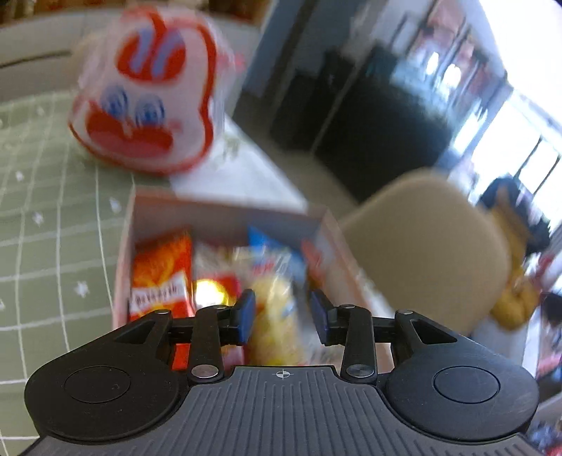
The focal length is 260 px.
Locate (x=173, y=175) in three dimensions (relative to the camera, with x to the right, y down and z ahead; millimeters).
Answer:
(-143, -75, 323)

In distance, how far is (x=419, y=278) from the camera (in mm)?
528

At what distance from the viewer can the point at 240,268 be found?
205mm

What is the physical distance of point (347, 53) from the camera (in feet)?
5.967

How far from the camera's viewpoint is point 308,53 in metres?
2.333

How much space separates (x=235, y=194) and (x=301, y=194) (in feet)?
5.212

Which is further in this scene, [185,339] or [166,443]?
[185,339]

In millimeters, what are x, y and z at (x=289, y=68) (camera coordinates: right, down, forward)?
(94, -1844, 2554)

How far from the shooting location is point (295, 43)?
2405mm

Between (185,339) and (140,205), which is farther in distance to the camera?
(140,205)

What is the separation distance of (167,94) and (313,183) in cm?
187.8

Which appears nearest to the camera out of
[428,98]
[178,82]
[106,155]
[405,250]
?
[178,82]

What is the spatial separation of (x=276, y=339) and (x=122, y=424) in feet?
0.425

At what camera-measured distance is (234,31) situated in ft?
3.198

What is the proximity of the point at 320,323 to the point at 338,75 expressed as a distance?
2.236 metres

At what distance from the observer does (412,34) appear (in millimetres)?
1662

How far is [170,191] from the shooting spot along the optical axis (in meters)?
0.301

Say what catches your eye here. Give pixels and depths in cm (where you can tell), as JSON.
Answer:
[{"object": "open pink box", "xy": [123, 266], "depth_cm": 15.3}, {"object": "orange snack packet", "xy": [160, 276], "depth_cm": 19.2}, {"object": "yellow cereal bar", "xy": [276, 326], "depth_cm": 16.5}, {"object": "desk", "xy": [52, 210]}, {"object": "red-and-white rabbit bag", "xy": [147, 94], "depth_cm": 23.6}]
